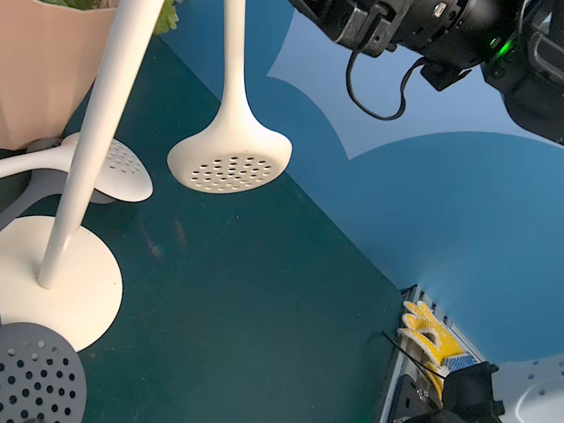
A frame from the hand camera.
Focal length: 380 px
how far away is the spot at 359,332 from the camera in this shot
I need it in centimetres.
Roughly 56.9 cm.
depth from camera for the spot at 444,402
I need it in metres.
Roughly 0.448 m.
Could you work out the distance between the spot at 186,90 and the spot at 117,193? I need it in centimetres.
Roughly 32.1 cm.
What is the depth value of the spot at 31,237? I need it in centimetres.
Roughly 33.9 cm.
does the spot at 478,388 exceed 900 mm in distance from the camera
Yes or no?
No.
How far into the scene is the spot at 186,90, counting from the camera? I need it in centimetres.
Roughly 63.9 cm.
